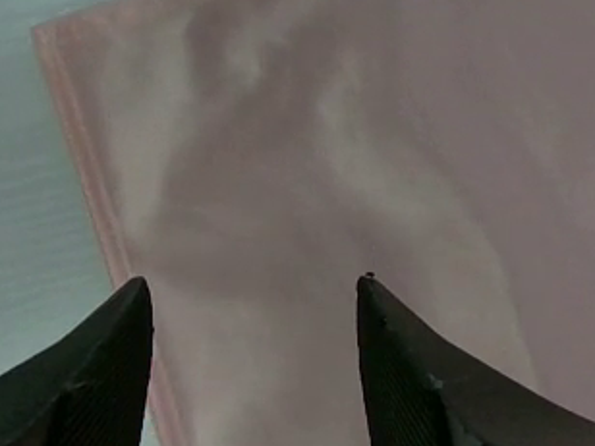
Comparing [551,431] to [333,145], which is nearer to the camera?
[551,431]

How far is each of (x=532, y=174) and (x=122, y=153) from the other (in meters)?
0.119

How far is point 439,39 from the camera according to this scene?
0.716 ft

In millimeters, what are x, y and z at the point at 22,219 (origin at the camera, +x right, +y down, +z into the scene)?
(-80, -1, 215)

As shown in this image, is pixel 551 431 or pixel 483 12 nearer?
pixel 551 431

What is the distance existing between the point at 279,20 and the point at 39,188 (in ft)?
0.277

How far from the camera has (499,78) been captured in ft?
0.723

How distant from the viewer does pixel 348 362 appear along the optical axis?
22.5cm

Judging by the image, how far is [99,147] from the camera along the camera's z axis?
21.5 centimetres

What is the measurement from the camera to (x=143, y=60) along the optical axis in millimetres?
213

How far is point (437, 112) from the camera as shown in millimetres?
220

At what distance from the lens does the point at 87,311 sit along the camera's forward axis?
22.0 cm

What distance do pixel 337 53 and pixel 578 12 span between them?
2.82 inches

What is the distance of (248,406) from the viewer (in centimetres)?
22.5

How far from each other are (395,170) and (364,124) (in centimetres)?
1.6

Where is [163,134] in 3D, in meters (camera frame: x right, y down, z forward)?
(-0.039, -0.026, 0.215)

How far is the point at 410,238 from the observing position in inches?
8.79

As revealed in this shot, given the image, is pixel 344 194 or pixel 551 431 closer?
pixel 551 431

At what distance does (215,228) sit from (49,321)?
56 mm

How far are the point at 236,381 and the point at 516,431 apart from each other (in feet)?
0.509

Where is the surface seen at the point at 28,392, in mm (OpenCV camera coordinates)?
(-32, 20, 89)
